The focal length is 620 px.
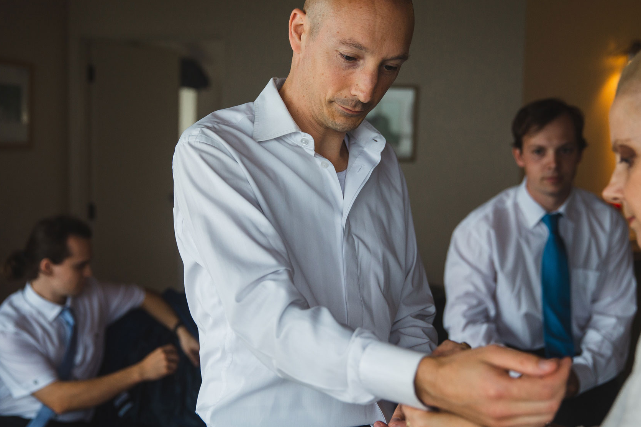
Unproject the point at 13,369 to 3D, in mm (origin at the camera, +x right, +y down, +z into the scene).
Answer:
(-1247, 635, 2539)

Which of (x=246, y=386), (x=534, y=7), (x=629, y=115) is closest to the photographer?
(x=629, y=115)

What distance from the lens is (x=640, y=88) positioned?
0.88m

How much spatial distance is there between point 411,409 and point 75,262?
85.0 inches

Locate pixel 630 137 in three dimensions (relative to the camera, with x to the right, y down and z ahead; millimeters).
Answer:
(455, -111, 899)

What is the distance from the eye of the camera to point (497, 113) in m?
4.78

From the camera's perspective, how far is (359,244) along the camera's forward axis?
54.0 inches

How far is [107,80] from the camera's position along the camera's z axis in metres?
5.33

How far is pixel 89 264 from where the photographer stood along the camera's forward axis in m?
2.93

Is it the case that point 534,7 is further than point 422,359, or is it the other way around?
point 534,7

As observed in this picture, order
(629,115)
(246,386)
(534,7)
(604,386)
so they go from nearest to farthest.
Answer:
(629,115) → (246,386) → (604,386) → (534,7)

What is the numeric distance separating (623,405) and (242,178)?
756 mm

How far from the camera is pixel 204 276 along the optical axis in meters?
1.24

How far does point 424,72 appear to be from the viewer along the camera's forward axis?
15.9ft

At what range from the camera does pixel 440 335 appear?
320 cm

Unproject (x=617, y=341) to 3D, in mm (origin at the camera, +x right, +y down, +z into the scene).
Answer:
(1188, 513, 2473)

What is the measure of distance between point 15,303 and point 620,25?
5768mm

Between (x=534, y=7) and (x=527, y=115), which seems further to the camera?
(x=534, y=7)

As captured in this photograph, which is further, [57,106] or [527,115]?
[57,106]

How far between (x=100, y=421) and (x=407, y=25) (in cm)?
241

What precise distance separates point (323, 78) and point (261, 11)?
399 cm

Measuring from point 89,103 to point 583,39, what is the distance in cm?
443

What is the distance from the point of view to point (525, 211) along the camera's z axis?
8.68ft
